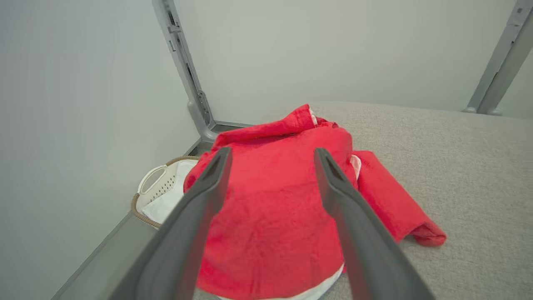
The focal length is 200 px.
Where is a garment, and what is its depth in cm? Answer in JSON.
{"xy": [274, 208], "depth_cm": 17.2}
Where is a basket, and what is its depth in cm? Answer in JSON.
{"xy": [160, 189], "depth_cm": 64.1}
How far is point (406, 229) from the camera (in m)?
0.175
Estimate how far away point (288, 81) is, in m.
0.748
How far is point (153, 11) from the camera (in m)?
0.586
